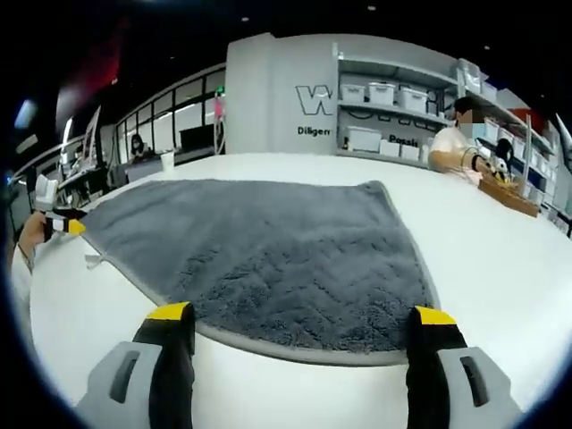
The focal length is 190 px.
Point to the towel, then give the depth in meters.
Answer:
(259, 250), 0.179 meters

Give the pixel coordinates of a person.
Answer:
(460, 147)

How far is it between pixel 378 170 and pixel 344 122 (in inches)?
80.73

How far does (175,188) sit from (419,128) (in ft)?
9.361

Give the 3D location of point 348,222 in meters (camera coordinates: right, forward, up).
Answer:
(0.064, 0.229, 0.000)

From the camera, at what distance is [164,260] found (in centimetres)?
15.7

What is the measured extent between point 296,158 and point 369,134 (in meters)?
1.586

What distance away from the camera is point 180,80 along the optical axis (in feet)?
8.622

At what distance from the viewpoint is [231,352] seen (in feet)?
0.286

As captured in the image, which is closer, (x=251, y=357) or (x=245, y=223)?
(x=251, y=357)

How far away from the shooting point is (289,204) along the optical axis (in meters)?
0.289

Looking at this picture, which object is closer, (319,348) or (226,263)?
(319,348)

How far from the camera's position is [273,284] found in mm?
140

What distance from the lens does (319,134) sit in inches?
96.33

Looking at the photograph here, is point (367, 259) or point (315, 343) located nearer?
point (315, 343)

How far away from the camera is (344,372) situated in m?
0.077

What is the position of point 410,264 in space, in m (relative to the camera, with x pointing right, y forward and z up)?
(0.107, 0.152, -0.040)

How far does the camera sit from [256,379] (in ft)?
0.240

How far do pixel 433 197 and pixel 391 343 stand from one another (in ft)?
1.374
